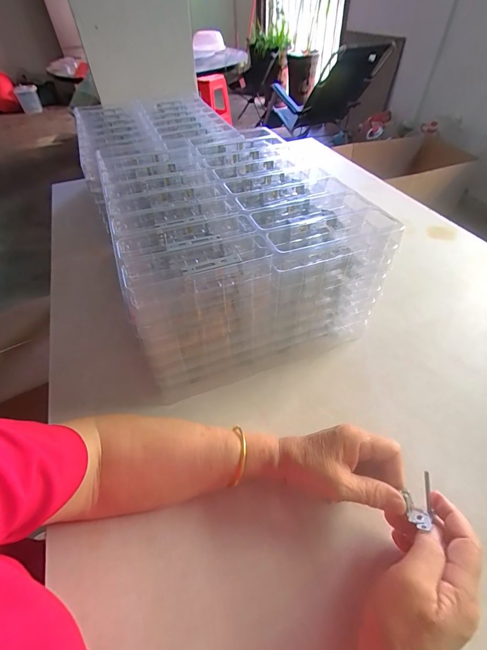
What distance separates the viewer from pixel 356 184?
0.950 m

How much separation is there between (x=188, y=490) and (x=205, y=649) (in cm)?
13.2

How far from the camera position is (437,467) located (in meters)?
0.383

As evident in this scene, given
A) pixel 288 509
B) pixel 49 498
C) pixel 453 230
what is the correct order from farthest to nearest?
pixel 453 230 → pixel 288 509 → pixel 49 498

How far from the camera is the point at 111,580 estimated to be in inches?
12.47

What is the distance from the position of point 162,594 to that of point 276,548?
4.80 inches

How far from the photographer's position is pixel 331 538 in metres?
0.333

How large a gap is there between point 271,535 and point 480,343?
17.48 inches

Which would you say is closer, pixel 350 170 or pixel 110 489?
pixel 110 489

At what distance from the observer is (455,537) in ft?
0.889

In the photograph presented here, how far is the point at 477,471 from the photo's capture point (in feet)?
1.238

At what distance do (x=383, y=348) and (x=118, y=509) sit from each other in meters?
0.437

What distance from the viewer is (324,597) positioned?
302mm

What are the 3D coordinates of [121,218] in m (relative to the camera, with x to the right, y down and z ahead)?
(-0.176, -0.154, 0.449)

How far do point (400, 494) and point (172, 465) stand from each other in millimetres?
231

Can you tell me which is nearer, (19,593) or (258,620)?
(19,593)

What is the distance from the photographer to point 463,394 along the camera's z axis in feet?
1.472

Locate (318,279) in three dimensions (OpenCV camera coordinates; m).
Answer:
(0.101, -0.060, 0.416)

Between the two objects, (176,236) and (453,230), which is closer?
(176,236)

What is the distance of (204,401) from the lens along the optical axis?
1.500 feet

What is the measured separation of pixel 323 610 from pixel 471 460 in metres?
0.249

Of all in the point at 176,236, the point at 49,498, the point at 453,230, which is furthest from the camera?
the point at 453,230

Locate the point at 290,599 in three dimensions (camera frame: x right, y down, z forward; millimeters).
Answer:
(46, 269, 305)
